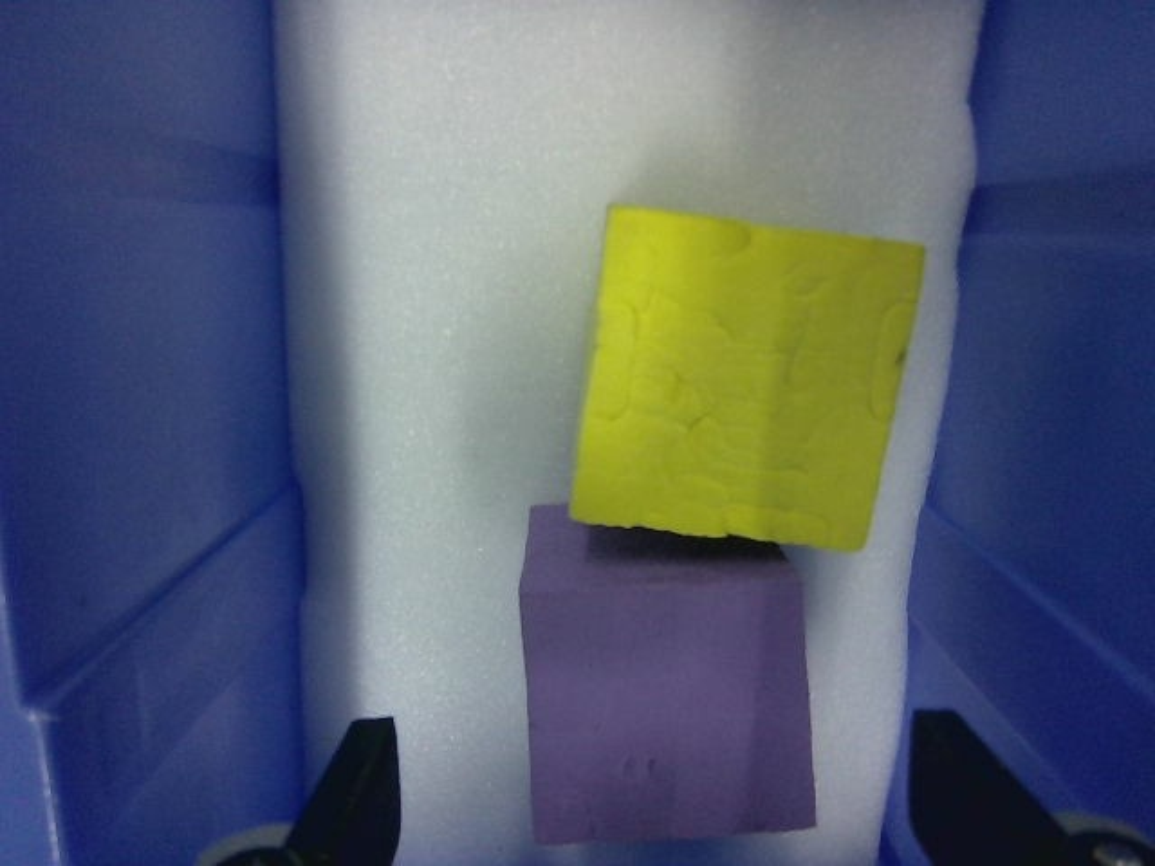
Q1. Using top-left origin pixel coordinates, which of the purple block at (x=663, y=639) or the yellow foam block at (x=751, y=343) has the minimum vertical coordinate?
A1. the yellow foam block

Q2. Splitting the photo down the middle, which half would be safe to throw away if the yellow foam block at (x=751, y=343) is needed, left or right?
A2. left

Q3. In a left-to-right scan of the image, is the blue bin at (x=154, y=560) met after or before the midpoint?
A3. before

